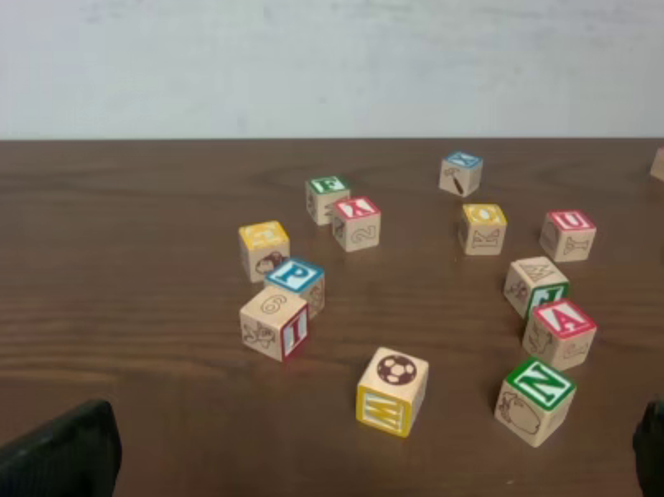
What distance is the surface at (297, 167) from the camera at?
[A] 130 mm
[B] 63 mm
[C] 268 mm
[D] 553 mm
D
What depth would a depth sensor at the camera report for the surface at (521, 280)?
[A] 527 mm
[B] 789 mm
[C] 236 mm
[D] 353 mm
D
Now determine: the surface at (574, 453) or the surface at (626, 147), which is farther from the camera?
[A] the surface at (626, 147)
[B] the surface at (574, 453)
A
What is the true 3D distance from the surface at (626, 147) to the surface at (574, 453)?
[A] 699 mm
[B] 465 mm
B
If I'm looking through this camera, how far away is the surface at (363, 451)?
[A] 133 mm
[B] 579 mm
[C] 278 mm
C
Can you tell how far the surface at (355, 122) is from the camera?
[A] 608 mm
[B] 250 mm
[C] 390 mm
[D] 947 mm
A
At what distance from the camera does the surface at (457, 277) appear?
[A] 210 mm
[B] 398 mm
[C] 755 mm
B
